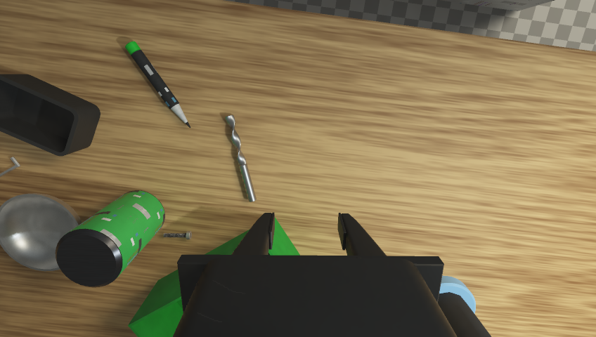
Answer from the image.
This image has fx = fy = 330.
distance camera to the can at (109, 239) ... 32.5 cm.
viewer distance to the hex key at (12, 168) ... 42.3 cm.
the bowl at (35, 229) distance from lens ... 44.6 cm.
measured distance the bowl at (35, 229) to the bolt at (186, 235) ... 20.6 cm.
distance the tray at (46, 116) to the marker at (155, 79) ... 15.1 cm.
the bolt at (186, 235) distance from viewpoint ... 44.3 cm.
